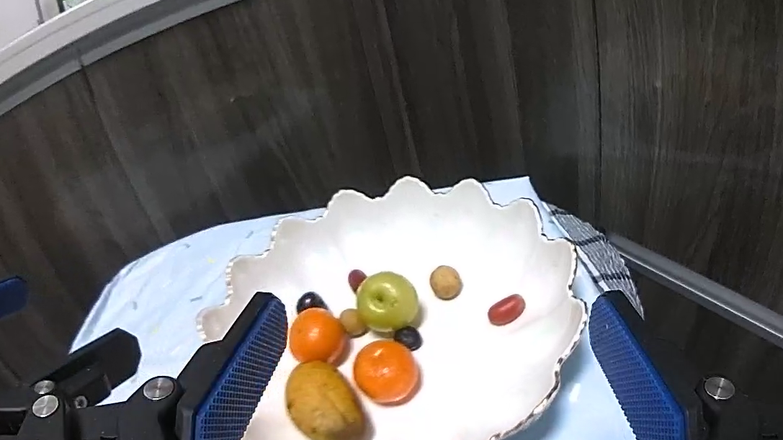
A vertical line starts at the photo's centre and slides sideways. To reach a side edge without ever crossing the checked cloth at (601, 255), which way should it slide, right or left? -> left
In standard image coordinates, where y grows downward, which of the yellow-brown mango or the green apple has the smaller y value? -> the green apple
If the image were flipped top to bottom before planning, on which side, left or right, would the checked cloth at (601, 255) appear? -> right
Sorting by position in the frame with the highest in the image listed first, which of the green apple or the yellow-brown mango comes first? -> the green apple
